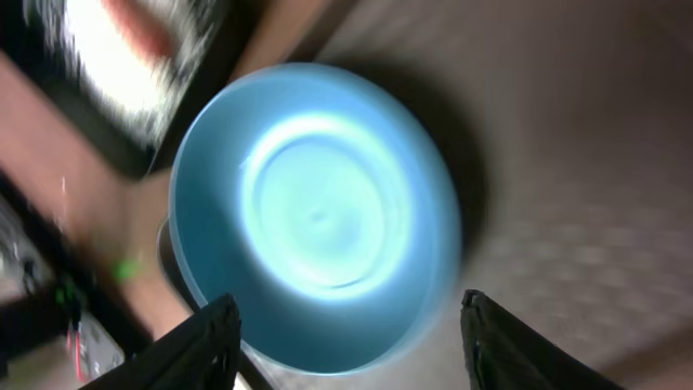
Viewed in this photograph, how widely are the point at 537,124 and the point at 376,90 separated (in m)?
0.10

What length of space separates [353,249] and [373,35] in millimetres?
150

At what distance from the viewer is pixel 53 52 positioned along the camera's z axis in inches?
13.50

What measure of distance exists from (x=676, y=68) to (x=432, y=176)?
0.14 m

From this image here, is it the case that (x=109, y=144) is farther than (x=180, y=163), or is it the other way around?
(x=109, y=144)

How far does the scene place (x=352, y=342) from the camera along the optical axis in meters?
0.25

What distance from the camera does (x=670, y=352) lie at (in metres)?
0.20

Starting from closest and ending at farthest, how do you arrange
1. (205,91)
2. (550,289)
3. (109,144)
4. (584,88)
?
(584,88), (550,289), (205,91), (109,144)

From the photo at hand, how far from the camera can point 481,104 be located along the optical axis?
0.710ft

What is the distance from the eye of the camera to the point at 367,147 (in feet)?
0.79

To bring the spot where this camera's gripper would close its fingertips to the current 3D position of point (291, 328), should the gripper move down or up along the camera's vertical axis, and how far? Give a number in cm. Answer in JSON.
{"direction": "down", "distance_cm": 6.9}

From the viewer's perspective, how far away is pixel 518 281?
22.6 centimetres

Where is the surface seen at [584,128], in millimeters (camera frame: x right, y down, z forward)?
(138, -37, 199)

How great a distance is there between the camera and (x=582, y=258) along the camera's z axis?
211 mm

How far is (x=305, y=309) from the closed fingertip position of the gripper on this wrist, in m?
0.19

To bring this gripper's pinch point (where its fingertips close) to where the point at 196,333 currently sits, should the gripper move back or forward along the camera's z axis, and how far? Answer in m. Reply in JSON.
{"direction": "back", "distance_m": 0.025}

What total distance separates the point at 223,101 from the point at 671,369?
0.32m

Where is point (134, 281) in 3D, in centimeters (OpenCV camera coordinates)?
(-21.7, 9.1, 36.3)

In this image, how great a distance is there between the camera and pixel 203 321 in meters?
0.07

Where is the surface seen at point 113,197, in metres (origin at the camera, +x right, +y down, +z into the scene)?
(-0.233, 0.004, 0.353)

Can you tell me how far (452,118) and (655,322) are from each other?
0.17m

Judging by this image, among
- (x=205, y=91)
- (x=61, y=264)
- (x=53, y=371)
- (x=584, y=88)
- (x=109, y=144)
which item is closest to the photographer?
(x=584, y=88)

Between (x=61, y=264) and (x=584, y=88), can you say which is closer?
(x=584, y=88)

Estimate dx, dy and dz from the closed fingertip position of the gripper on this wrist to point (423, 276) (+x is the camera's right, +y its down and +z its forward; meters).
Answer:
(0.050, 0.016, 0.120)

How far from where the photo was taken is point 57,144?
1.215 feet

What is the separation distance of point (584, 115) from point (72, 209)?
1.557 feet

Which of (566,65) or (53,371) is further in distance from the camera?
(53,371)
